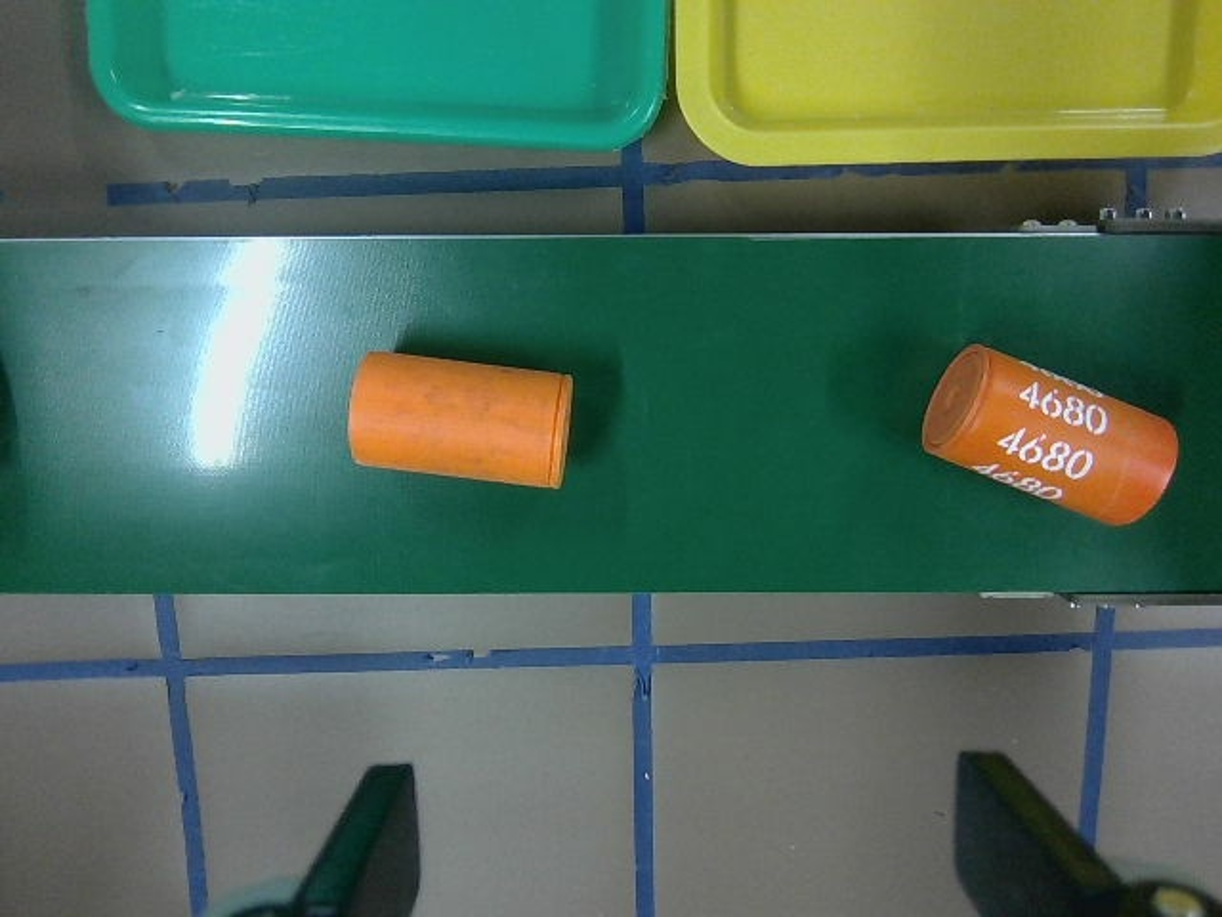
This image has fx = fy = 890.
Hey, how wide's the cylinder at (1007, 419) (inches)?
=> 1.7
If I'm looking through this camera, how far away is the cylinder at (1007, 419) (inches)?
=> 12.9
